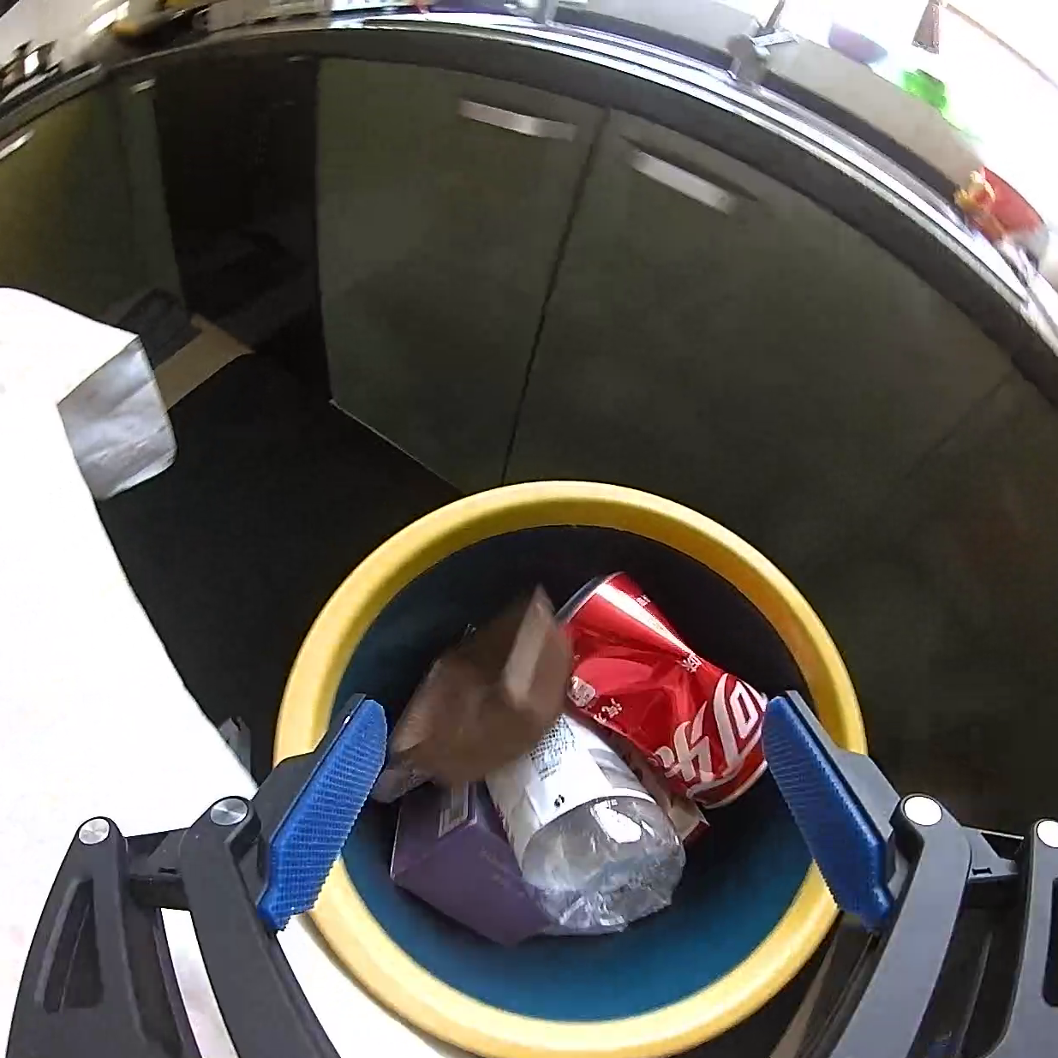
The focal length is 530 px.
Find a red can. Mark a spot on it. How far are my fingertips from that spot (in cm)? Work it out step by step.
Where the fingertips would meet: pixel (565, 703), depth ≈ 13.1 cm
Red can: pixel (659, 694), depth ≈ 21.1 cm
Ahead = object depth - fingertip depth = 21.1 - 13.1 = 8.0 cm
Right of the fingertips ≈ 3.9 cm
Down from the fingertips ≈ 1.8 cm
Straight-line distance = sqrt(ahead^2 + right^2 + down^2) = sqrt(8.0^2 + 3.9^2 + 1.8^2) = 9.1 cm
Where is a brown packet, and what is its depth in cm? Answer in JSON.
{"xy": [499, 686], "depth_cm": 18.4}
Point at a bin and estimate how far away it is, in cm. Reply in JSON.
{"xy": [572, 505], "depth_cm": 22.5}
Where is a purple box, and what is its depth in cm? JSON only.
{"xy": [454, 872], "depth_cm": 18.3}
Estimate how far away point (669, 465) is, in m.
0.597
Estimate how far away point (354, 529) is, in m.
0.876
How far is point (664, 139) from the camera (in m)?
0.318
